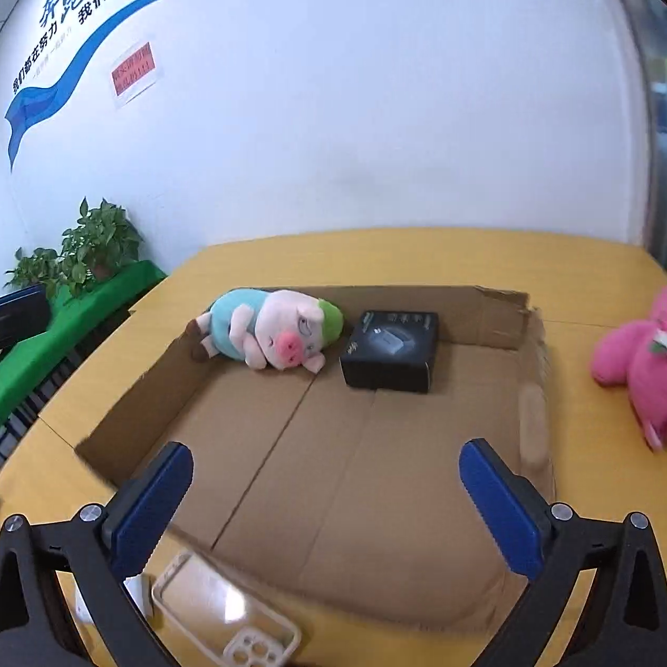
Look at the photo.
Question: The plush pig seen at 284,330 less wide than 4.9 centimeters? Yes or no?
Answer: No.

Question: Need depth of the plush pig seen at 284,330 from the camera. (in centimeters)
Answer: Somewhere near 38.1 centimeters.

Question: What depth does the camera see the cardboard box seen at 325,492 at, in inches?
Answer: Maybe 11.3 inches.

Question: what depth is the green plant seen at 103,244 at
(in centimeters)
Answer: That's 96.5 centimeters.

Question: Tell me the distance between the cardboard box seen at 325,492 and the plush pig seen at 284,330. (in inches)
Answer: Approximately 7.5 inches.

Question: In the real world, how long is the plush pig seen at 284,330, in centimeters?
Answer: Best guess, 20.6 centimeters.

